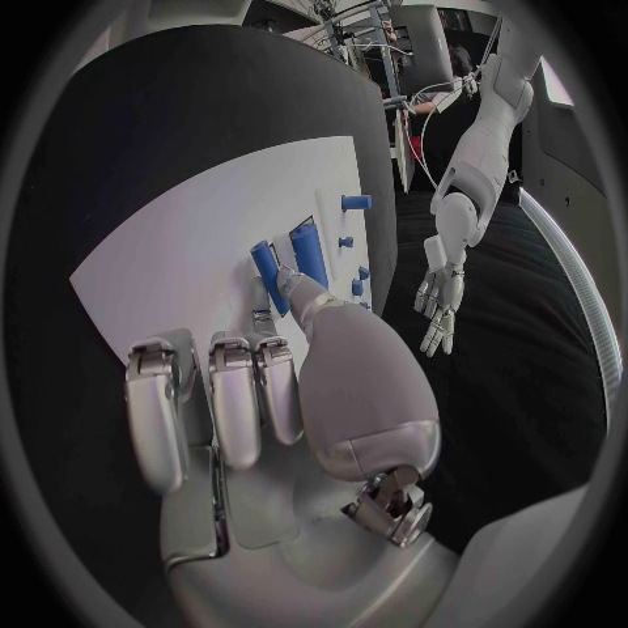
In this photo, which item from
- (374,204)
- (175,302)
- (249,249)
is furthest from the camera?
(374,204)

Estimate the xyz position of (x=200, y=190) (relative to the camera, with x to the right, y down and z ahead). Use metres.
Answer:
(-0.078, -0.071, 0.100)

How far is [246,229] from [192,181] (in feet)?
0.18

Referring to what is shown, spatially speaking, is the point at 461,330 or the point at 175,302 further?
the point at 461,330

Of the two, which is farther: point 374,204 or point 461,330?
point 461,330

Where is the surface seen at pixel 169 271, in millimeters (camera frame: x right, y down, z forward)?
(-92, -22, 93)

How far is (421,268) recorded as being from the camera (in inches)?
42.98

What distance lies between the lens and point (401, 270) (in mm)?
1186

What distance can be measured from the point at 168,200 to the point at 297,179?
0.434 feet

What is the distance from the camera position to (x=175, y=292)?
0.322 feet

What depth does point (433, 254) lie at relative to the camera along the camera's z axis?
0.26 metres

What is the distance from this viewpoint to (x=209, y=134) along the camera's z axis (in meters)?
0.10

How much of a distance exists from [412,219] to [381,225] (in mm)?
1438

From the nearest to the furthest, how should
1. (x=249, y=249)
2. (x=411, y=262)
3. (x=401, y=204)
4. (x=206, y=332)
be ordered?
1. (x=206, y=332)
2. (x=249, y=249)
3. (x=411, y=262)
4. (x=401, y=204)

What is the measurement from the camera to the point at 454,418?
1.784 ft

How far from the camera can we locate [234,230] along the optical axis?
0.419ft

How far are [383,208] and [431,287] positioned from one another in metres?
0.26

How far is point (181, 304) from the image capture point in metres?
0.10

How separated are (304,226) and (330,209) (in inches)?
3.37

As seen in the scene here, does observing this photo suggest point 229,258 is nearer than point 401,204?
Yes

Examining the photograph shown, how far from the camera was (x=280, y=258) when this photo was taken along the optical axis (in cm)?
16.9

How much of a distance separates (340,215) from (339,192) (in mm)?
28

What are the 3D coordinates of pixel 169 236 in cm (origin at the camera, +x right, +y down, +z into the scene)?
(-9.2, -4.1, 8.9)
